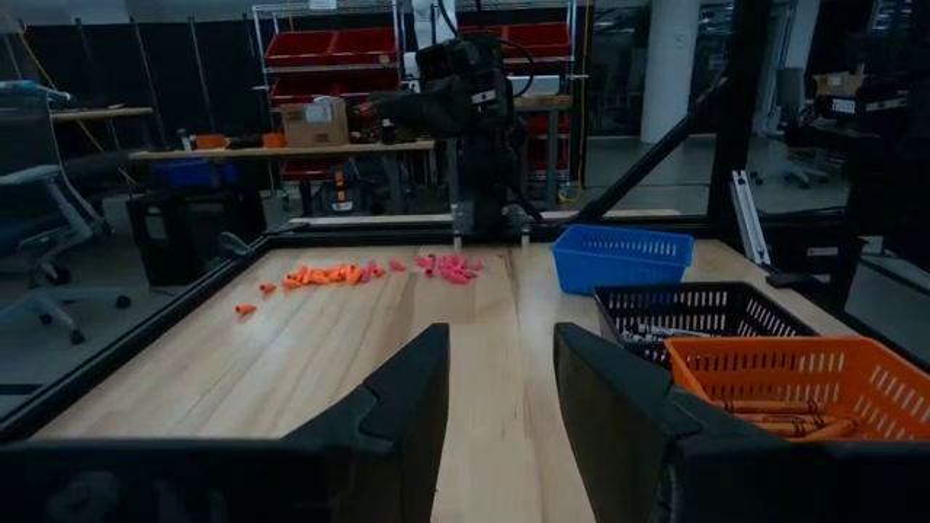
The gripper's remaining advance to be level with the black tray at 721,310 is 32 centimetres.
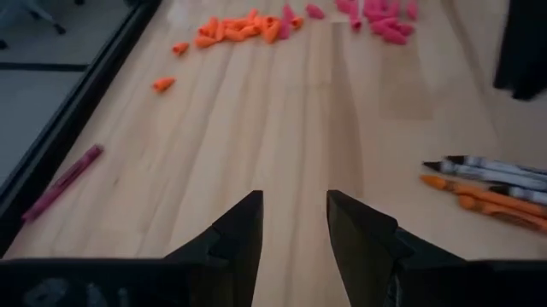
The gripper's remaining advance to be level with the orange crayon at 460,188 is 9 centimetres.
